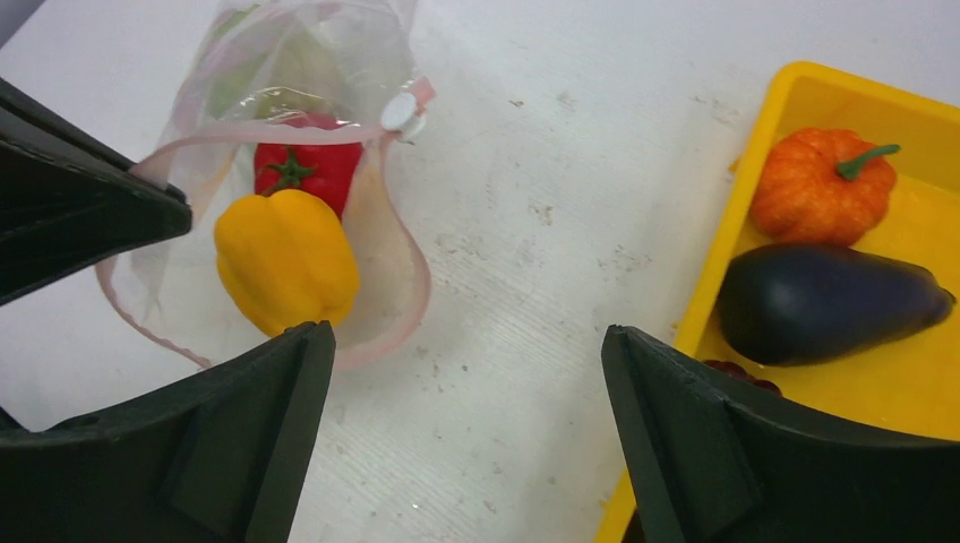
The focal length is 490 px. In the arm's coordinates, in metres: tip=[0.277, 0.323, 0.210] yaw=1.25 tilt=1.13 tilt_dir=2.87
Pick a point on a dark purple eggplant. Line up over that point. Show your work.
Dark purple eggplant: at (817, 302)
Going straight down, the gripper lands at: (501, 368)
Gap right in the picture ≈ 0.179 m
Gap up in the picture ≈ 0.030 m
Picture right, in the arm's axes = (cos(yaw), sin(yaw)) = (cos(1.25), sin(1.25)) = (0.315, 0.949)
Picture up, in the arm's axes = (-sin(yaw), cos(yaw)) = (-0.949, 0.315)
Move = gap right × picture right + gap up × picture up = 0.179 × (0.315, 0.949) + 0.030 × (-0.949, 0.315) = (0.028, 0.179) m
Goal = tip + move = (0.277, 0.323) + (0.028, 0.179) = (0.305, 0.502) m
Distance to move = √(0.028² + 0.179²) = 0.181 m
Lined up already (within 0.02 m)? 0.181 ≥ 0.02, so no
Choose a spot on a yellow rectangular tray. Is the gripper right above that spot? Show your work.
Yellow rectangular tray: at (888, 387)
Going straight down, the gripper lands at: (501, 368)
Gap right in the picture ≈ 0.253 m
Gap up in the picture ≈ -0.015 m
Picture right, in the arm's axes = (cos(yaw), sin(yaw)) = (cos(1.25), sin(1.25)) = (0.315, 0.949)
Picture up, in the arm's axes = (-sin(yaw), cos(yaw)) = (-0.949, 0.315)
Move = gap right × picture right + gap up × picture up = 0.253 × (0.315, 0.949) + (-0.015) × (-0.949, 0.315) = (0.094, 0.235) m
Goal = tip + move = (0.277, 0.323) + (0.094, 0.235) = (0.371, 0.558) m
Distance to move = √(0.094² + 0.235²) = 0.253 m
Lined up (within 0.02 m)? 0.253 ≥ 0.02, so no
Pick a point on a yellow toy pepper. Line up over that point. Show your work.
Yellow toy pepper: at (284, 255)
Going straight down, the gripper lands at: (501, 368)
Gap right in the picture ≈ -0.115 m
Gap up in the picture ≈ 0.058 m
Picture right, in the arm's axes = (cos(yaw), sin(yaw)) = (cos(1.25), sin(1.25)) = (0.315, 0.949)
Picture up, in the arm's axes = (-sin(yaw), cos(yaw)) = (-0.949, 0.315)
Move = gap right × picture right + gap up × picture up = -0.115 × (0.315, 0.949) + 0.058 × (-0.949, 0.315) = (-0.091, -0.091) m
Goal = tip + move = (0.277, 0.323) + (-0.091, -0.091) = (0.186, 0.232) m
Distance to move = √((-0.091)² + (-0.091)²) = 0.129 m
Lined up already (within 0.02 m)? 0.129 ≥ 0.02, so no
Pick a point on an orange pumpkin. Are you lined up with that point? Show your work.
Orange pumpkin: at (828, 178)
Going straight down, the gripper lands at: (501, 368)
Gap right in the picture ≈ 0.206 m
Gap up in the picture ≈ 0.110 m
Picture right, in the arm's axes = (cos(yaw), sin(yaw)) = (cos(1.25), sin(1.25)) = (0.315, 0.949)
Picture up, in the arm's axes = (-sin(yaw), cos(yaw)) = (-0.949, 0.315)
Move = gap right × picture right + gap up × picture up = 0.206 × (0.315, 0.949) + 0.110 × (-0.949, 0.315) = (-0.039, 0.230) m
Goal = tip + move = (0.277, 0.323) + (-0.039, 0.230) = (0.238, 0.553) m
Distance to move = √((-0.039)² + 0.230²) = 0.233 m
Lined up (within 0.02 m)? 0.233 ≥ 0.02, so no
